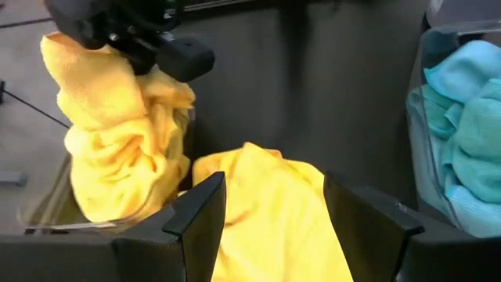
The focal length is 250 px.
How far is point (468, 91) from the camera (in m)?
0.270
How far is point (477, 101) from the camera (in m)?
0.222
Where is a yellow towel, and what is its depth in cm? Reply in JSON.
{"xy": [124, 109], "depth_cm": 27.9}
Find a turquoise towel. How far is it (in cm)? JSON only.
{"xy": [458, 77], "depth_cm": 28.3}
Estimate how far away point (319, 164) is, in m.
0.357
